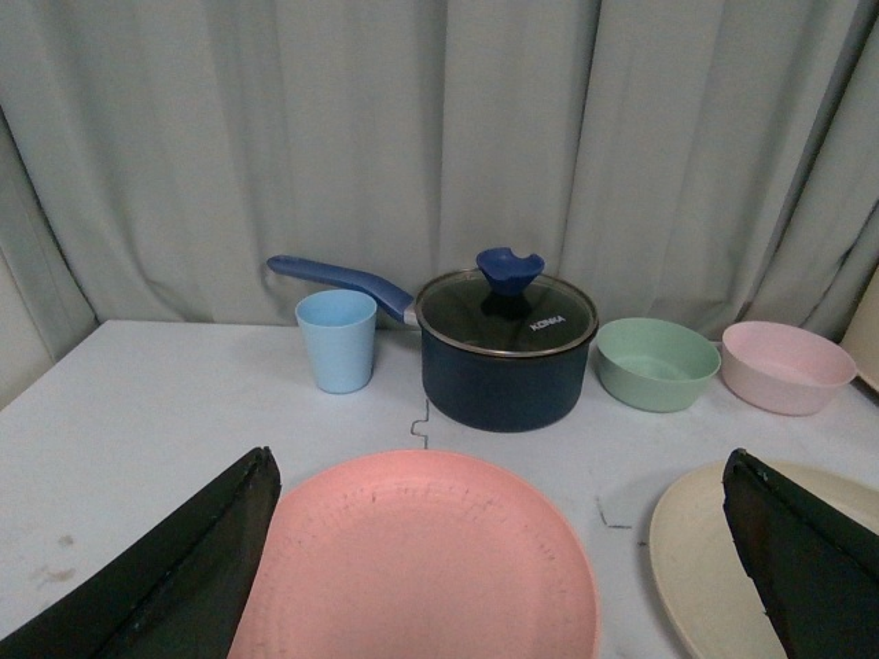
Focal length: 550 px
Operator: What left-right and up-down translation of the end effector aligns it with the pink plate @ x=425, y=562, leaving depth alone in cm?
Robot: 1.8 centimeters left, 25.6 centimeters down
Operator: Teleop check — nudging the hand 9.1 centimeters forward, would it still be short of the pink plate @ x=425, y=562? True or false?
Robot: true
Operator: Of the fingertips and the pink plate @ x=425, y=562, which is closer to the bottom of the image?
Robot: the pink plate @ x=425, y=562
